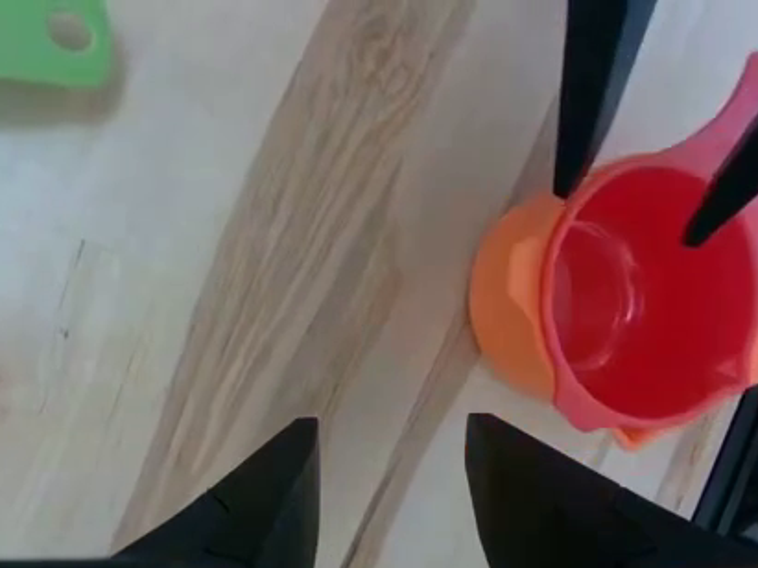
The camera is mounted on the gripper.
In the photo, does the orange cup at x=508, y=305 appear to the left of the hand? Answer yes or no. no
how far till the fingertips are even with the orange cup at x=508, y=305 0.081 metres
